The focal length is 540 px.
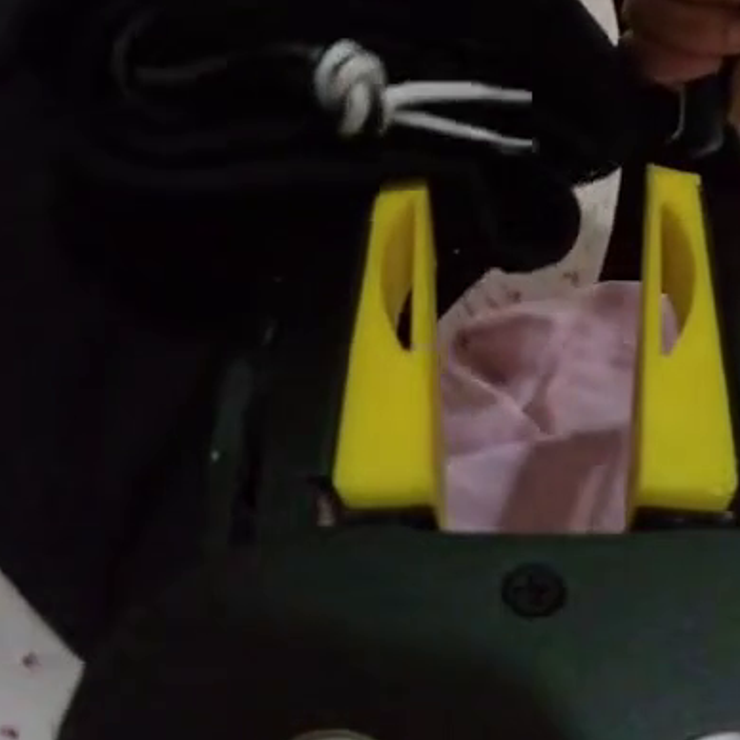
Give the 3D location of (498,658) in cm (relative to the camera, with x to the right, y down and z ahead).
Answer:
(1.1, 3.0, 5.2)

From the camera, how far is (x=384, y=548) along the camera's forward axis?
62 mm

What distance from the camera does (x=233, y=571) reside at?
6.5 cm

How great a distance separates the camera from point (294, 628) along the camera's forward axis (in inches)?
2.32

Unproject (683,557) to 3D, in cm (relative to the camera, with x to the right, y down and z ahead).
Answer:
(3.1, 2.3, 5.2)

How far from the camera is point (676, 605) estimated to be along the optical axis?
0.05 meters

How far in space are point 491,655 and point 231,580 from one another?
0.097 ft

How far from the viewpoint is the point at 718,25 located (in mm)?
109

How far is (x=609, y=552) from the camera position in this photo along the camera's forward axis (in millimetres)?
55

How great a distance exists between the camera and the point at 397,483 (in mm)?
74

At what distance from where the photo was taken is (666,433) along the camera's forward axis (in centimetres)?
6.8

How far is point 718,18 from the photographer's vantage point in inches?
4.22

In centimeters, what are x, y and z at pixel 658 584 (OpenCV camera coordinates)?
(2.8, 2.5, 5.1)
